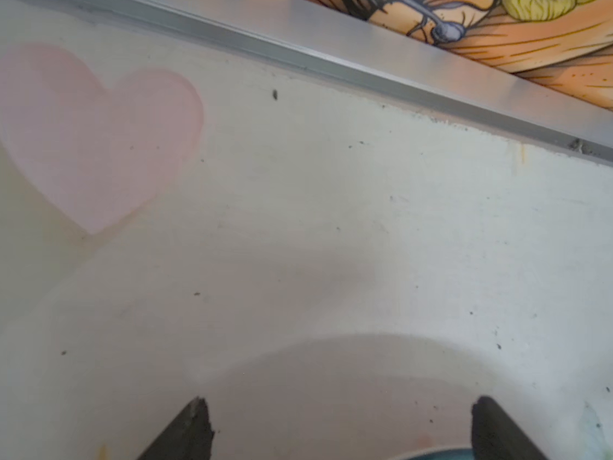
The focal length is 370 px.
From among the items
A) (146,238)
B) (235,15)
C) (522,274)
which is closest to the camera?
(146,238)

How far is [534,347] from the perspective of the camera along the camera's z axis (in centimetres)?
15.5

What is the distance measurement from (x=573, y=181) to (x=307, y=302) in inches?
6.02

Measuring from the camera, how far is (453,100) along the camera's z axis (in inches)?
6.32

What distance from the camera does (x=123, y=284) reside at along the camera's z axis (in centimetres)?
11.4

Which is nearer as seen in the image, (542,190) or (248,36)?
(248,36)

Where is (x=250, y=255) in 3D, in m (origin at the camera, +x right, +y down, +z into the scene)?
(-0.018, 0.008, 0.125)

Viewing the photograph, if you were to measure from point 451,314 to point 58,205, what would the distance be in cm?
13.8

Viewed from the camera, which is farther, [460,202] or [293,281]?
[460,202]

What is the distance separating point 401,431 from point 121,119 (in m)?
0.14

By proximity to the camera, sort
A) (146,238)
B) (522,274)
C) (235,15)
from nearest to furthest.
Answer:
(146,238) → (235,15) → (522,274)

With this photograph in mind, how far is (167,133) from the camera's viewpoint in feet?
0.40

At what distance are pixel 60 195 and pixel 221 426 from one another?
3.09 inches

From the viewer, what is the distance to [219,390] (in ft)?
0.39

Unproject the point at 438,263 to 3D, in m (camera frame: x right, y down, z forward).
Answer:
(0.054, 0.013, 0.146)

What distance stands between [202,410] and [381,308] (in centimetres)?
6.9

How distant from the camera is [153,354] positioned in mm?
114

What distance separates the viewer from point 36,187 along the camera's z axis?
111 mm

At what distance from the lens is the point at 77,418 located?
0.11m

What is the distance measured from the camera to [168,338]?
0.12m

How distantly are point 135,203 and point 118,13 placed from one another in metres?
0.06

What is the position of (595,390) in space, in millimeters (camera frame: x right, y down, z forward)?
(137, 71, 162)

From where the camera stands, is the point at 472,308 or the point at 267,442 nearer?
the point at 267,442
